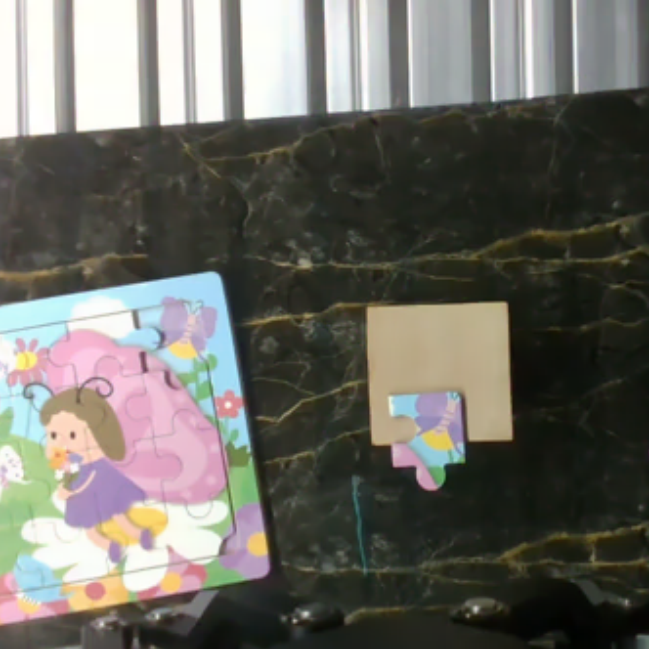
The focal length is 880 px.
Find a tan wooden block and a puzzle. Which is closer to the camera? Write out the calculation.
Tan wooden block: at (438, 345), depth ≈ 35.8 cm
Puzzle: at (100, 509), depth ≈ 41.2 cm
Depths: 35.8 < 41.2
Answer: tan wooden block
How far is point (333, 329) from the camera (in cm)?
41.8
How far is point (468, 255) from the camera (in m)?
0.419
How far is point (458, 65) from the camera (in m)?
0.422
